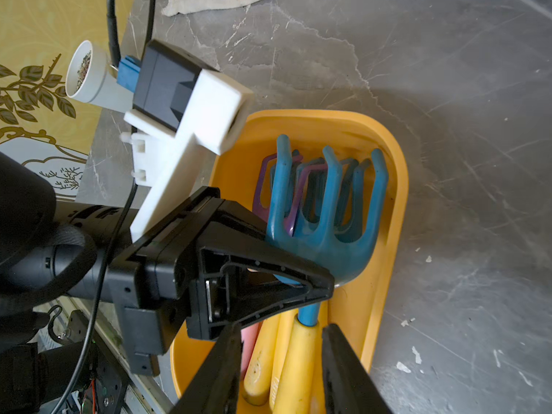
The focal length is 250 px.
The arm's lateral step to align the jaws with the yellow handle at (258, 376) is 1.5 cm to the left.
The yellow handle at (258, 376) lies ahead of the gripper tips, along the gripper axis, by 6.2 cm.
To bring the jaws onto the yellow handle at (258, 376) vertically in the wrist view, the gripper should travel 13.6 cm down.
